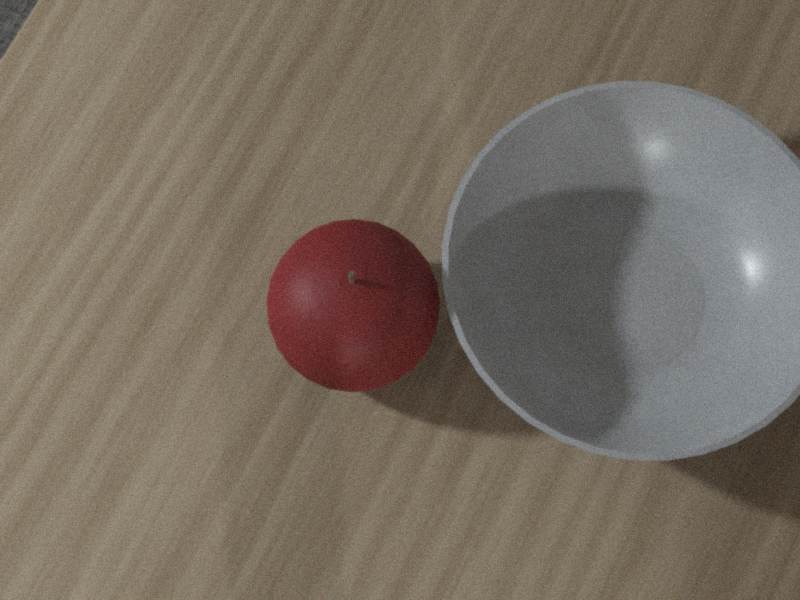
Q: Depth reading at the bowl near column 631, row 270?
A) 54.3 cm
B) 36.5 cm
C) 24.5 cm
D) 81.0 cm
A: D)
Q: Estimate depth: the surface at column 781, row 11.
A) 53.6 cm
B) 85.6 cm
A: B)
Q: From where this photo was taken, how far away is the surface at column 720, row 322?
A) 143.4 cm
B) 256.8 cm
C) 80.1 cm
A: C)
Q: Are the camera and the surface at column 287, row 367 separated by more than 100 cm?
A) No
B) Yes
A: A)
Q: The surface at column 579, row 38 — depth?
A) 85.1 cm
B) 161.7 cm
A: A)
